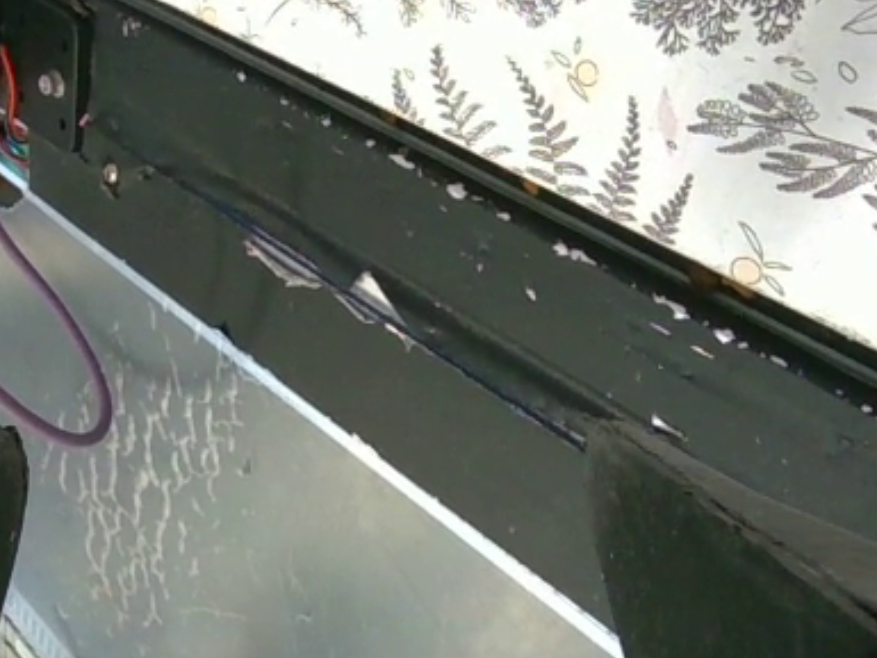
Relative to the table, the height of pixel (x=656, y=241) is 0.0 cm.
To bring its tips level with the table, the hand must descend 17.4 cm.
